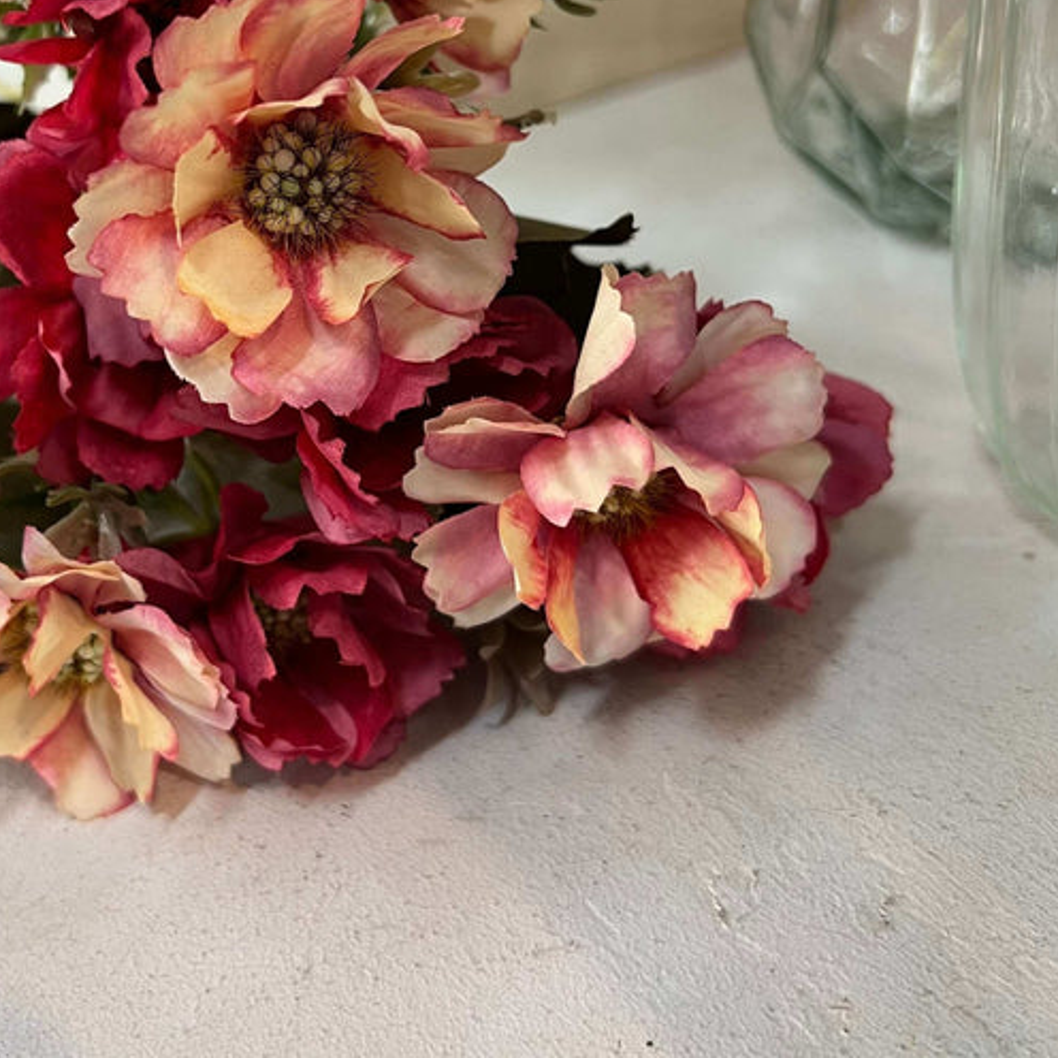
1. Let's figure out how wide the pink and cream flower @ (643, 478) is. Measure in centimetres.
Probably around 5.5 cm.
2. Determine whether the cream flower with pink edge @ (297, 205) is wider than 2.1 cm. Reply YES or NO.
YES
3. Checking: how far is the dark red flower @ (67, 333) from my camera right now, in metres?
I'd estimate 0.301 m.
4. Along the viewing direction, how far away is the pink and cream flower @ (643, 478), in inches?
11.2 in.
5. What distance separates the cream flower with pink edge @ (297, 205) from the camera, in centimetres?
It's 29.0 cm away.
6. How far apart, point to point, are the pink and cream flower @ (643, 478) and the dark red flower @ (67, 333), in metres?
That's roughly 0.070 m.
